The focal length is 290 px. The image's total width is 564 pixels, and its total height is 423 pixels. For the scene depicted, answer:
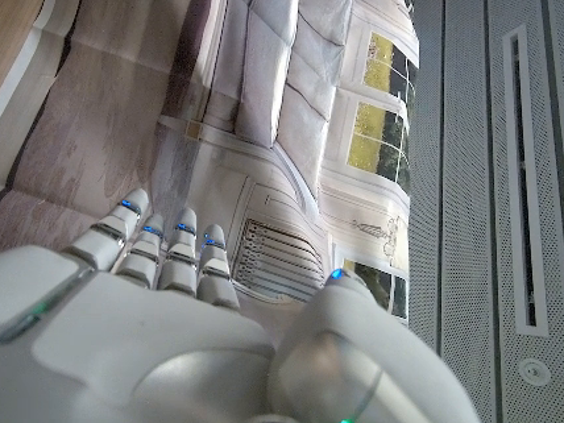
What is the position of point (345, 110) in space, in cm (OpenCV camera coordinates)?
(14.2, -22.1, 74.3)

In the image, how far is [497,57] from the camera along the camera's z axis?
1569 millimetres

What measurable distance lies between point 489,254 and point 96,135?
1.43 metres

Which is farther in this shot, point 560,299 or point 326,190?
point 560,299

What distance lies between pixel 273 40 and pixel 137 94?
31.5cm

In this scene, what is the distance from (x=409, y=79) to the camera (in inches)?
33.39

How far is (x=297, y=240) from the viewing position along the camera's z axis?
1.665ft

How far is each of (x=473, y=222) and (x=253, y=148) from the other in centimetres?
123.9

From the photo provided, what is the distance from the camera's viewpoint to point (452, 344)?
1.31 meters

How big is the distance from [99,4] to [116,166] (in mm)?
238

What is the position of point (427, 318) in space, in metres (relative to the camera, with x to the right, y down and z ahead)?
(0.607, 0.430, 1.408)

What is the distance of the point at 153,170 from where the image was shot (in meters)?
0.45

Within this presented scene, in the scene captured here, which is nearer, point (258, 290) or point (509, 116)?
point (258, 290)

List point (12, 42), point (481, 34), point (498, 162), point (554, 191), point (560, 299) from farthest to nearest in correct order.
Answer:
point (481, 34) > point (498, 162) > point (554, 191) > point (560, 299) > point (12, 42)

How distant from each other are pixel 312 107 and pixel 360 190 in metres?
0.20

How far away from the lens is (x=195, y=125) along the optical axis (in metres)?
0.46

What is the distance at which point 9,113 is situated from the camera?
35.2cm

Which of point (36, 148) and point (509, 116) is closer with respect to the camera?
point (36, 148)

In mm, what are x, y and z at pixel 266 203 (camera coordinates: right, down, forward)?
(-29, -12, 494)

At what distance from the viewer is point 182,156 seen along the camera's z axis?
461 mm

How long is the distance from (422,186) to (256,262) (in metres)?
1.33

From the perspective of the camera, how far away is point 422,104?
69.05 inches

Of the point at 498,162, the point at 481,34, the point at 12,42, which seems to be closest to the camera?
the point at 12,42
